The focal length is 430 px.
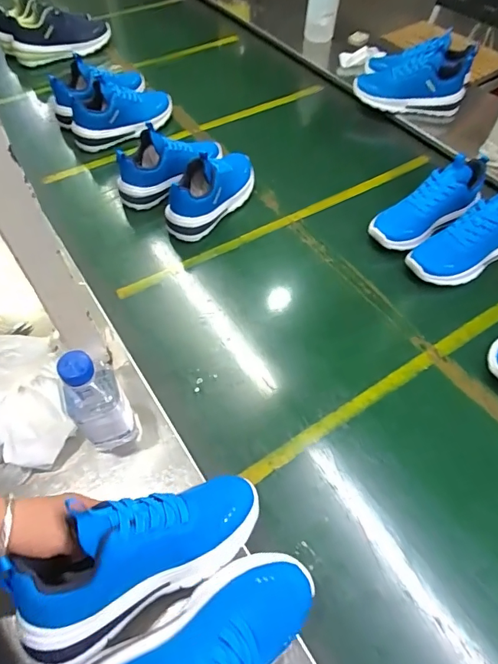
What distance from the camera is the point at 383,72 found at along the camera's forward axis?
0.910m

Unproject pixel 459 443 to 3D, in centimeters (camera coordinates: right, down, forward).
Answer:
(27.4, 14.5, 56.8)

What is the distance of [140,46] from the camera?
4.313 ft

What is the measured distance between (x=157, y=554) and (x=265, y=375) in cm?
28.6

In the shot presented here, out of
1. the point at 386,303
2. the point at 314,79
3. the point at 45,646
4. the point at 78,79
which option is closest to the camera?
the point at 45,646

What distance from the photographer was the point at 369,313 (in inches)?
29.21

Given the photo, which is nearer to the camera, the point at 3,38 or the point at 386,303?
the point at 386,303

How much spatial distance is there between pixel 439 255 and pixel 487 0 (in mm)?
1197

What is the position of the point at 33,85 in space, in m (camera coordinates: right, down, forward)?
(-0.586, -0.672, 1.131)

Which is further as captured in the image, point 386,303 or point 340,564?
point 386,303

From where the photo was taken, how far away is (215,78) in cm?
109.9

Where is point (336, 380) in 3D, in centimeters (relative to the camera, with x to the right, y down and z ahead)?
(15.4, 8.5, 76.4)

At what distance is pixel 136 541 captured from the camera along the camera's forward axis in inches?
14.40

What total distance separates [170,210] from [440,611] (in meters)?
0.660

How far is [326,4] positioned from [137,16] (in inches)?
24.42

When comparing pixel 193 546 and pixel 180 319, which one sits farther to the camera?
pixel 180 319

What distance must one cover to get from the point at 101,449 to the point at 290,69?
1027 mm

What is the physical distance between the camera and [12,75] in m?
1.116

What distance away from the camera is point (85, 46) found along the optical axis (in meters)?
1.094

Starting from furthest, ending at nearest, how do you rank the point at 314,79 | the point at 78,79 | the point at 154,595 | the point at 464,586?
1. the point at 314,79
2. the point at 78,79
3. the point at 464,586
4. the point at 154,595

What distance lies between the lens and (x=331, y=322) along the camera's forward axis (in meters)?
0.766

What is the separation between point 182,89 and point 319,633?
114.1 cm

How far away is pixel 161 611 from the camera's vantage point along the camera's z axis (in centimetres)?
39.2
